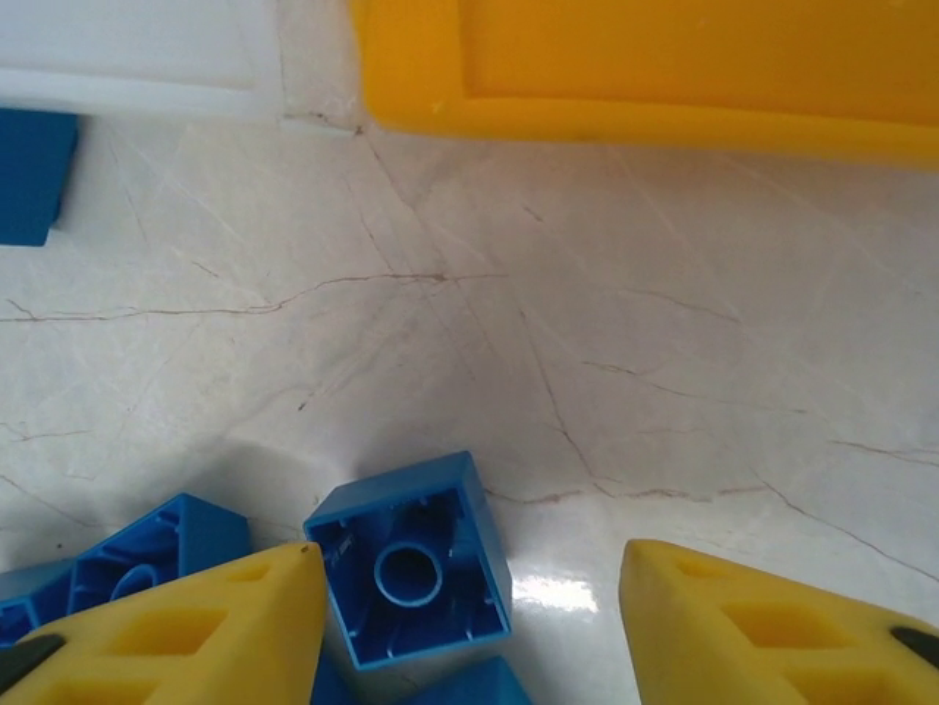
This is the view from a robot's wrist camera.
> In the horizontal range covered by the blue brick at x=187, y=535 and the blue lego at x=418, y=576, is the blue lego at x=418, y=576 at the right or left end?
right
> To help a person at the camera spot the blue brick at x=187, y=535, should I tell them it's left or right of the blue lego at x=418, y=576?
left
